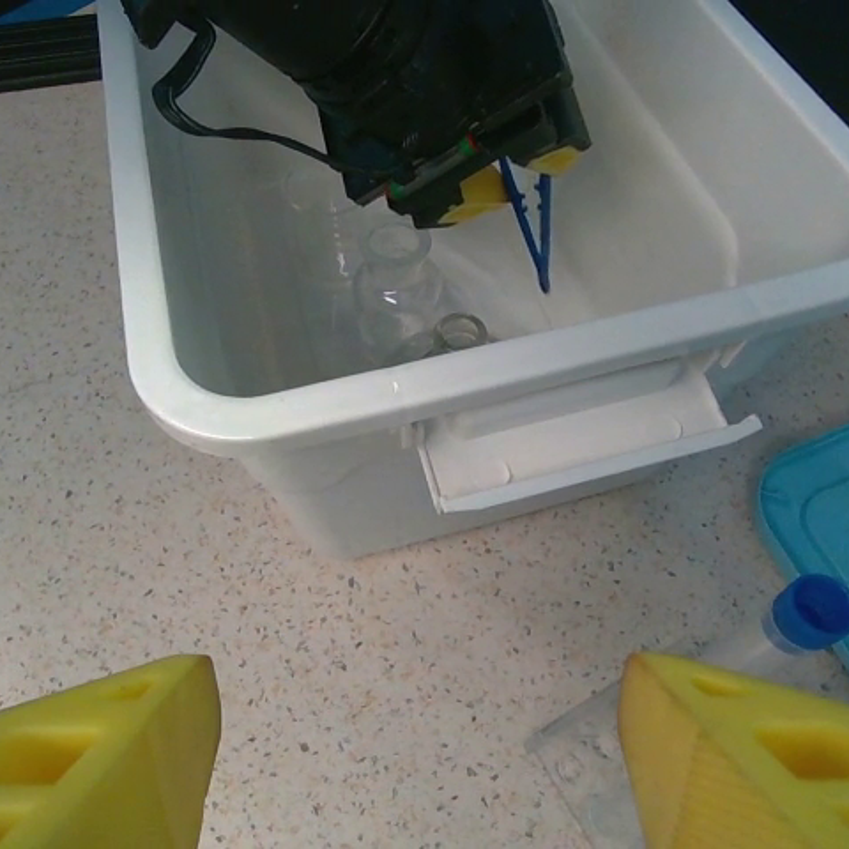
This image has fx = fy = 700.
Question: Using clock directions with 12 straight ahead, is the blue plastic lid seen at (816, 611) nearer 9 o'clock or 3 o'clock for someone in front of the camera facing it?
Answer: 9 o'clock

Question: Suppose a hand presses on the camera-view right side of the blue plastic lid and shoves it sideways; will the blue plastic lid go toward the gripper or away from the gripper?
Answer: toward the gripper

